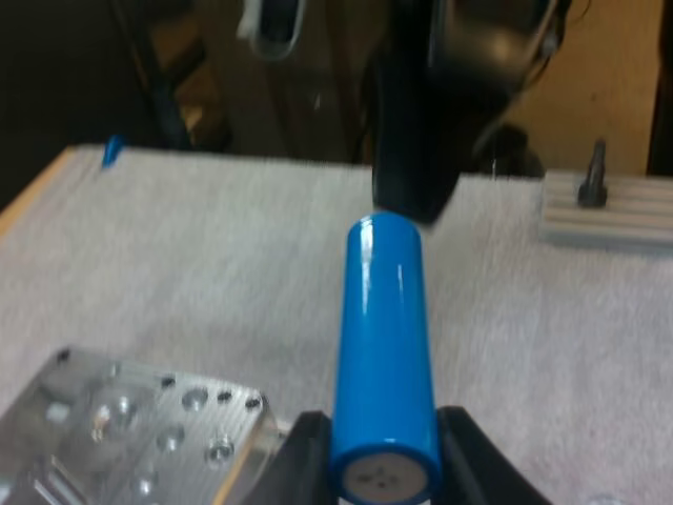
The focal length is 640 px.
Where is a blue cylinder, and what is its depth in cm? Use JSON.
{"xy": [384, 457], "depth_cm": 7.8}
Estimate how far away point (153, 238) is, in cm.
64.0
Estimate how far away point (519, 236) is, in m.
0.57
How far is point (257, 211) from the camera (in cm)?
65.0
